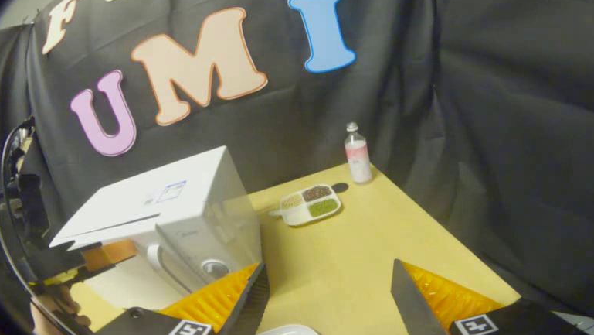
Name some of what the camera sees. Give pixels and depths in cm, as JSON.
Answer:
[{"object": "bottle", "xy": [358, 154], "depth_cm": 71.2}, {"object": "food tray", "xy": [310, 204], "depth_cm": 71.6}, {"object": "microwave", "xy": [171, 212], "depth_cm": 35.3}]

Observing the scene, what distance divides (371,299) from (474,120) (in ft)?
2.438

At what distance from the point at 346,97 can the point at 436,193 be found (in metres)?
0.637

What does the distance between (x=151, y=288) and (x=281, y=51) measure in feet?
2.615

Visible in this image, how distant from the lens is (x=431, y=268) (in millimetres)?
387

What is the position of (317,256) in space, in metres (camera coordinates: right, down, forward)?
(0.041, 0.230, 0.531)

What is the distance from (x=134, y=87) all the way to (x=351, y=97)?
758 millimetres

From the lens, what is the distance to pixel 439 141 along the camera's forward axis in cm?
88.7

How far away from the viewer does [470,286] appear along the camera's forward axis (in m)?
0.308

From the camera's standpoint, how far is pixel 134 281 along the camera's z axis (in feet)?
1.244

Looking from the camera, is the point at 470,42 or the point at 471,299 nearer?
the point at 471,299

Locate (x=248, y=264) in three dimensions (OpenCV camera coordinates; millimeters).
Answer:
(-95, 205, 426)

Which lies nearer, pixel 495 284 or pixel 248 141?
pixel 495 284

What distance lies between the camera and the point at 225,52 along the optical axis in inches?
26.44

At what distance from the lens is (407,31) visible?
71.7 cm

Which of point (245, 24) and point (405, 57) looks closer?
point (245, 24)

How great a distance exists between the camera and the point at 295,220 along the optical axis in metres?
0.670

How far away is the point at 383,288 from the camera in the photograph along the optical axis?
394 mm
